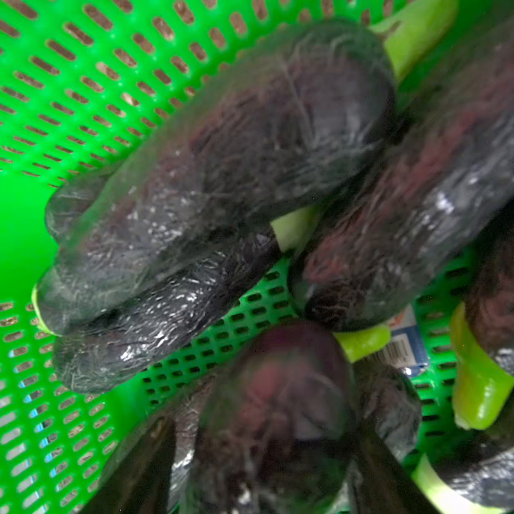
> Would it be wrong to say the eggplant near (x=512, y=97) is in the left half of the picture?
yes
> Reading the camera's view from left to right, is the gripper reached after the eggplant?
no
